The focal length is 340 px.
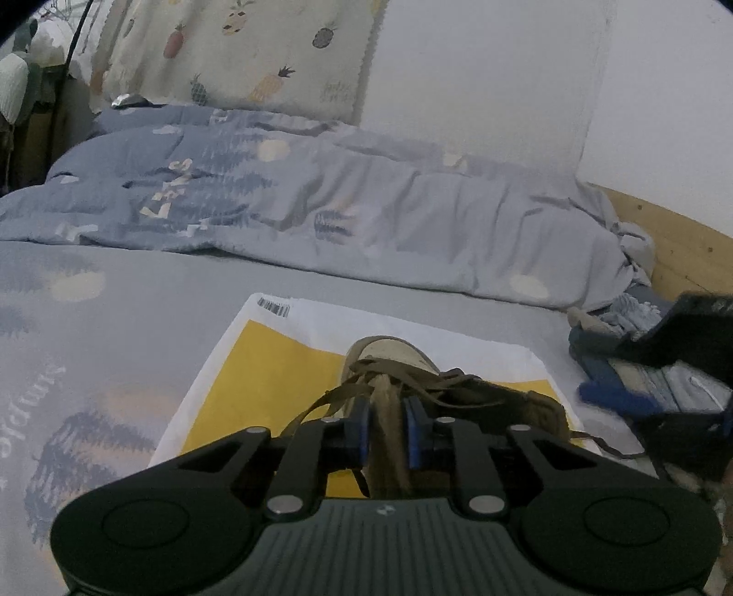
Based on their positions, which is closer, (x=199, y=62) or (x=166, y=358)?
(x=166, y=358)

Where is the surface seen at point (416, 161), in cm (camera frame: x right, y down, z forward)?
(9.3, -48.7, 95.6)

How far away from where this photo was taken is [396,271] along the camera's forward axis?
586 mm

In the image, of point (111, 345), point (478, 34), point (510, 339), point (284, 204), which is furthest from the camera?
point (478, 34)

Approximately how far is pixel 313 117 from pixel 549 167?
101.5 cm

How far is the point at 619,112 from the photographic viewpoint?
102.8cm

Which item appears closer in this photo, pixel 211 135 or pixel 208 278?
pixel 208 278

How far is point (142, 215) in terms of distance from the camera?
19.65 inches

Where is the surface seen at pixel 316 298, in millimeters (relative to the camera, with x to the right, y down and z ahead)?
(-86, -30, 425)

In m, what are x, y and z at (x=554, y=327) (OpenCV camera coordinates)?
(0.316, 0.010, 0.588)

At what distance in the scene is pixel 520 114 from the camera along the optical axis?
1.16m

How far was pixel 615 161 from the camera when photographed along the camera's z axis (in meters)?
1.09

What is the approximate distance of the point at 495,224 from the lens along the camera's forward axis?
0.80 meters

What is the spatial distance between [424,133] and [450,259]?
711 millimetres

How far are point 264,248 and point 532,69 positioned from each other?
54.26 inches

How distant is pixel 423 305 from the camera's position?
1.664 ft

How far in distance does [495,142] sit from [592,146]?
0.51 metres

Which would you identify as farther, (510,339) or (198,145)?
(198,145)

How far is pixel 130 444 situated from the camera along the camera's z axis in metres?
0.16

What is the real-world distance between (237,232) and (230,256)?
0.08 metres

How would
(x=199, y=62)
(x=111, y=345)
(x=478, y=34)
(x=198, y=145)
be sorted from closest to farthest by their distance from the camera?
1. (x=111, y=345)
2. (x=198, y=145)
3. (x=199, y=62)
4. (x=478, y=34)

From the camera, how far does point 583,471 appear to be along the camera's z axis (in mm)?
64

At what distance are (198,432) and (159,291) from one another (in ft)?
0.77
